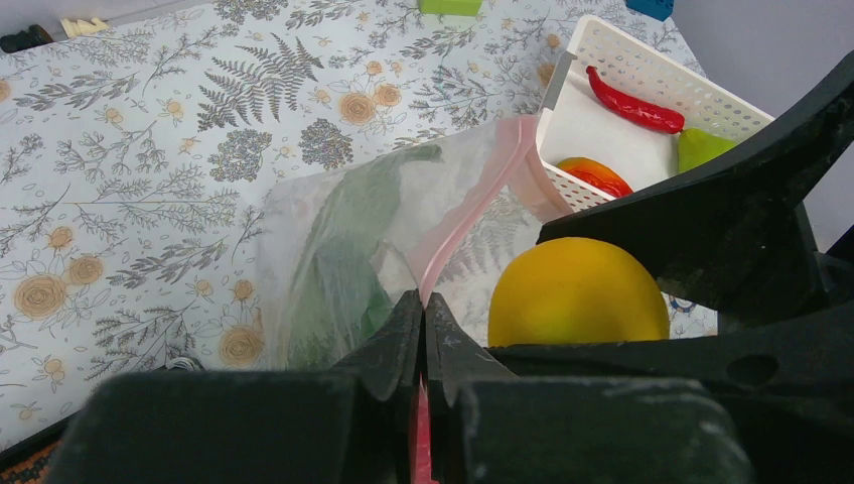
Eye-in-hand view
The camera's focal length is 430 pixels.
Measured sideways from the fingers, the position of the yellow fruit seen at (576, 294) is 48mm to the right.
